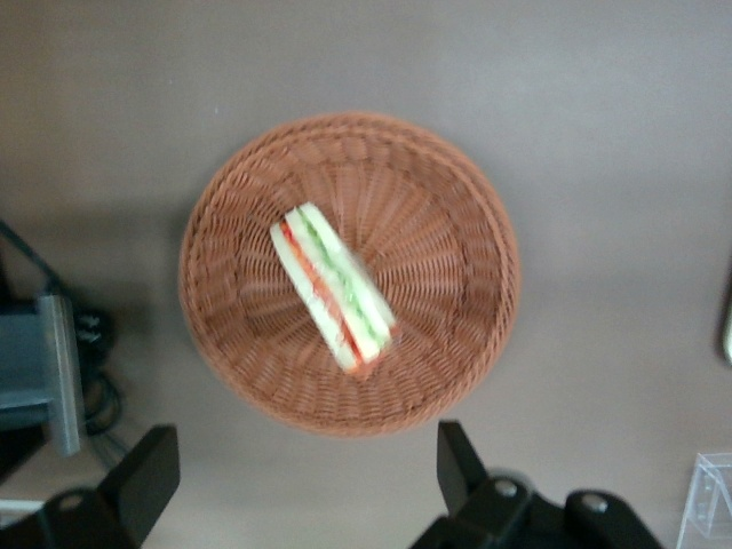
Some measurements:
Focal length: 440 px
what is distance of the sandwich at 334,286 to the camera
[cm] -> approximately 34.5 cm
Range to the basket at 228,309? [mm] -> approximately 422 mm
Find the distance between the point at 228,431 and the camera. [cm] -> approximately 48.7 cm
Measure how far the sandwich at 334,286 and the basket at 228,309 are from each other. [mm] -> approximately 134 mm
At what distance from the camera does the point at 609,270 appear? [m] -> approximately 0.438 m
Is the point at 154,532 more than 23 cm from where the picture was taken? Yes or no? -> yes
